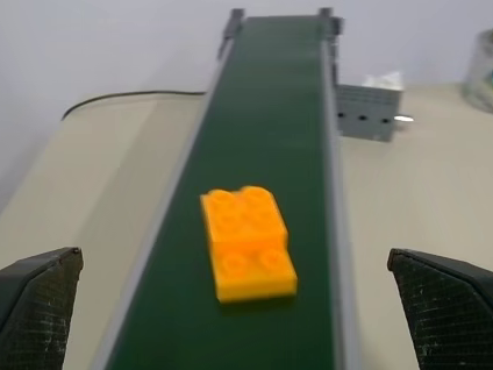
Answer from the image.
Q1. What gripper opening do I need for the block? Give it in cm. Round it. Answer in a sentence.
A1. I'd estimate 3 cm.

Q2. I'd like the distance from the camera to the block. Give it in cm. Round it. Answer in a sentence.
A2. It's roughly 19 cm from the lens.

